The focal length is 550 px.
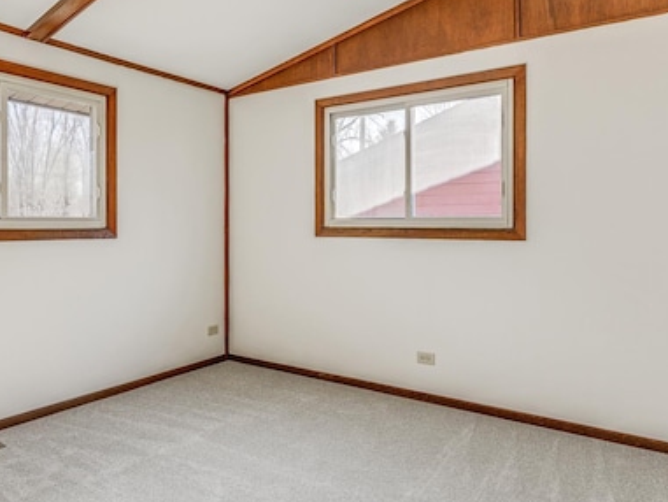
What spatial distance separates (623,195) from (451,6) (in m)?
1.62

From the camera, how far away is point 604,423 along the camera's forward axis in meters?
3.32

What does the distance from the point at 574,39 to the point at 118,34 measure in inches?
111

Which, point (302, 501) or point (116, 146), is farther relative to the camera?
point (116, 146)

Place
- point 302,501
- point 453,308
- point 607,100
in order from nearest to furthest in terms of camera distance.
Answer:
point 302,501, point 607,100, point 453,308

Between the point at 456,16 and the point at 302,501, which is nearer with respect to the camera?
the point at 302,501

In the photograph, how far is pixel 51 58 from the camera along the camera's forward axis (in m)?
3.42

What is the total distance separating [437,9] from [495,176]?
1192 millimetres

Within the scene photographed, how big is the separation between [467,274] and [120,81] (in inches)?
111

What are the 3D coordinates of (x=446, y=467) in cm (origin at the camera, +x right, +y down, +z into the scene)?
(56, 109, 289)

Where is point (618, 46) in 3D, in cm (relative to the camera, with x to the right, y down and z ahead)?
(157, -114, 316)

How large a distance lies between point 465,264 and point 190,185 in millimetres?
2300

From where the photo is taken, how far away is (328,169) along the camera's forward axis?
4344 mm

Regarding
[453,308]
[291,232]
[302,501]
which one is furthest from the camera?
[291,232]

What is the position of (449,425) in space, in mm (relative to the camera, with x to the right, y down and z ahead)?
(692, 1055, 3473)

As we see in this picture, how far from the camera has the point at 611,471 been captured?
2.89m

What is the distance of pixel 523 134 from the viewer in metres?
3.47

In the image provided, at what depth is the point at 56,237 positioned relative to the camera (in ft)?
11.5

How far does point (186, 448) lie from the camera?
3019 millimetres

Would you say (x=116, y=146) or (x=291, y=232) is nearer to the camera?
(x=116, y=146)

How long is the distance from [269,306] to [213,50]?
2.13 meters

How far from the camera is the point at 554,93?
337 cm

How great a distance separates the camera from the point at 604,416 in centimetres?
331
